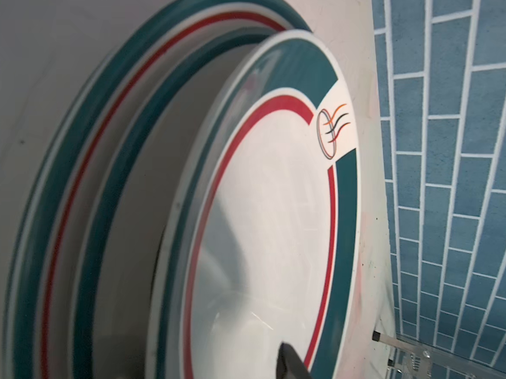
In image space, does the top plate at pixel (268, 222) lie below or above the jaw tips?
above
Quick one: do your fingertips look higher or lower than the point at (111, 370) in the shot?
higher
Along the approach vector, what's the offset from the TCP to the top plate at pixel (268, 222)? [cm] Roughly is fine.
6
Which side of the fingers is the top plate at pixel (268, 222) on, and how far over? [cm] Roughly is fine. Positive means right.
+2
